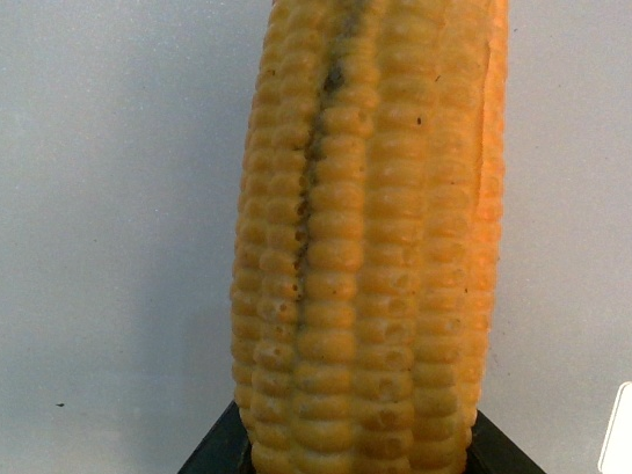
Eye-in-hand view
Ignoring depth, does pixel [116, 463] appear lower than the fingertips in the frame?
yes
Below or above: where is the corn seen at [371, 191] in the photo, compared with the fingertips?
above
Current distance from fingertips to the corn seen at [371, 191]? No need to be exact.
2 inches
